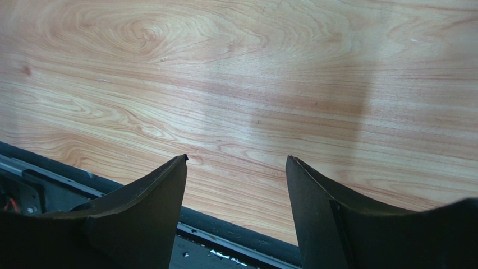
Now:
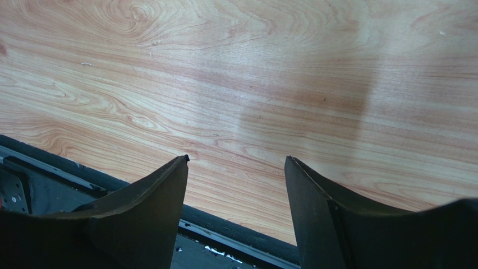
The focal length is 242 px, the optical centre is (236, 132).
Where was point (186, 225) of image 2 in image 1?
[193, 231]
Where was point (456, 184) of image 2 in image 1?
[442, 178]
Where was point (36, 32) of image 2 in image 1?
[58, 54]
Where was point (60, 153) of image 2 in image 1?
[74, 164]
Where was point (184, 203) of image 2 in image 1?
[190, 207]
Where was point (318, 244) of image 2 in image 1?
on the gripper
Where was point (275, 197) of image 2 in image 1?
[276, 198]
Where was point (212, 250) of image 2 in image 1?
[218, 253]
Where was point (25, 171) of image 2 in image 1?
[41, 183]
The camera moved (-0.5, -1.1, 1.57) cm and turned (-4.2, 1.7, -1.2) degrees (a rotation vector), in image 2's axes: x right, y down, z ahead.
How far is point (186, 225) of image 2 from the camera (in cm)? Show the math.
In image 1: (193, 231)
Lens distortion: small
Without the rotation = (193, 231) rotated by (4.2, -1.7, 1.2) degrees = (185, 210)
Disparity in y = 210 - 225 = -15 px
Pixels from centre = 210 - 132 = 78 px
Depth = (focal length · move down - pixels from centre · move ahead) / disparity = (242 · (-1.1) - 78 · 1.57) / (-15) = (-266.2 - 122.46) / (-15) = -388.66 / (-15) = 25.9 cm
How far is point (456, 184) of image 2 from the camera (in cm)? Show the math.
In image 1: (442, 178)
Lens distortion: small
Without the rotation = (442, 178) rotated by (4.2, -1.7, 1.2) degrees = (427, 163)
Disparity in x = 427 - 456 = -29 px
Pixels from centre = 427 - 236 = 191 px
Depth = (focal length · move right - pixels from centre · move ahead) / disparity = (242 · (-0.5) - 191 · 1.57) / (-29) = (-121 - 299.87) / (-29) = -420.87 / (-29) = 14.5 cm
